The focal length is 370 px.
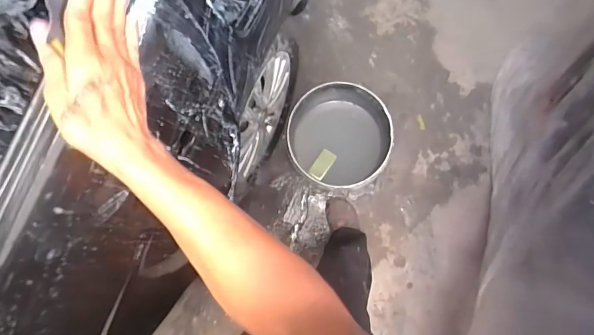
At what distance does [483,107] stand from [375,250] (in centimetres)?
69.3

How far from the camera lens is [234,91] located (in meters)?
0.696

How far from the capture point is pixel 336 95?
1.142 m

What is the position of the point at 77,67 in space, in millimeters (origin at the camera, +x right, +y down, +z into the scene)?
(-188, -86, 335)

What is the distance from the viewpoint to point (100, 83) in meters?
0.344

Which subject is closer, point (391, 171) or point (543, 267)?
point (543, 267)

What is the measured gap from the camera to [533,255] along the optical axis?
0.886 m

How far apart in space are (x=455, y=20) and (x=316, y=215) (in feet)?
3.269

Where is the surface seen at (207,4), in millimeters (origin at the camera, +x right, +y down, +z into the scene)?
(-135, -250, 582)

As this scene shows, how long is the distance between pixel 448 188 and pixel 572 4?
2.570 feet

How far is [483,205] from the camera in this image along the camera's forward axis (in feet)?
4.198

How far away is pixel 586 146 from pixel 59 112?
1140 mm

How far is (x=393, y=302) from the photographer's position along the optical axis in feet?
4.348

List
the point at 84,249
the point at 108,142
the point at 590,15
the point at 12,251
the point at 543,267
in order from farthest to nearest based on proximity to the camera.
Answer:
the point at 590,15 > the point at 543,267 > the point at 84,249 > the point at 12,251 > the point at 108,142

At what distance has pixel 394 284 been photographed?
1.340 meters

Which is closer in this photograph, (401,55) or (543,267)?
(543,267)

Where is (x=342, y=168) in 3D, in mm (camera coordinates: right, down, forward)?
(149, 4, 1184)

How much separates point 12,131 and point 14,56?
0.072m

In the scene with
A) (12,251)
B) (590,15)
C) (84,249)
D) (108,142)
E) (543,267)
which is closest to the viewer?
(108,142)

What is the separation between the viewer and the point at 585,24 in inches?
46.39

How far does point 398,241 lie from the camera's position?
1.340 metres

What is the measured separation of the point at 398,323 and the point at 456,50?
109.4 centimetres

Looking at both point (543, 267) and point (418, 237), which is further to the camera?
point (418, 237)
